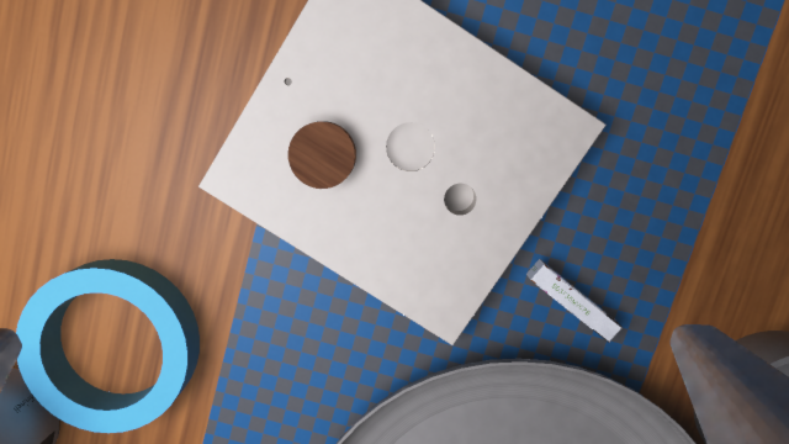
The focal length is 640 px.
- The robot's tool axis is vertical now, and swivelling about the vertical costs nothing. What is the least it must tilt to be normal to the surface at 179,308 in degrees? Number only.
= 89
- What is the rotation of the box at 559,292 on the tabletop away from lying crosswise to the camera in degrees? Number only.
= 39
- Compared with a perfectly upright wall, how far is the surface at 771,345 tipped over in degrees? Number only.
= 2
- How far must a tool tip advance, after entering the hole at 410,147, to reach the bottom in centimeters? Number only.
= 0.4
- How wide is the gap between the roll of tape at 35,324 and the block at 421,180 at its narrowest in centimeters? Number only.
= 6.7
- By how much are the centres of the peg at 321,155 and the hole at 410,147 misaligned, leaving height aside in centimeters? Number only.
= 5.0
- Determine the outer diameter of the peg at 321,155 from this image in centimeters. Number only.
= 3.8
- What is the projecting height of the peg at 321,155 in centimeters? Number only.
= 1.1
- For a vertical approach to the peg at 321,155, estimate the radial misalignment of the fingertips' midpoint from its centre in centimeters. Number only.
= 4.0
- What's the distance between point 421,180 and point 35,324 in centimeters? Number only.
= 25.0
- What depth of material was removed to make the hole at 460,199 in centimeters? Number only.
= 1.6
